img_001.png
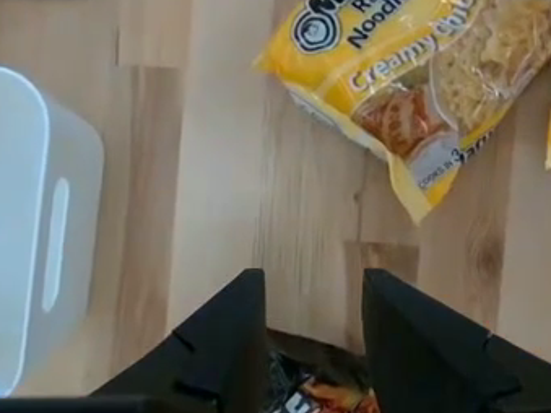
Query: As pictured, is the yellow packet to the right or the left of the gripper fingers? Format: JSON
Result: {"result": "right"}
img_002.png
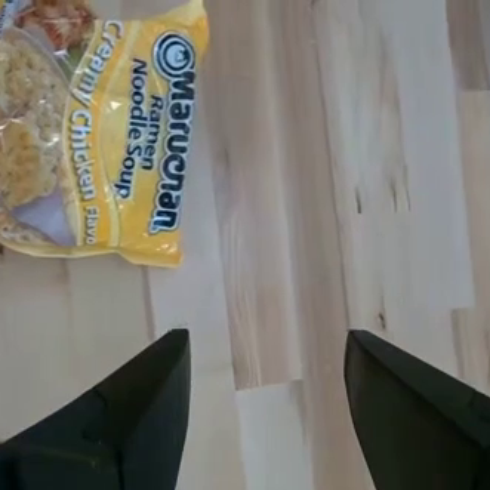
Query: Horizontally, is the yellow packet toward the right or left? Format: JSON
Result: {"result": "left"}
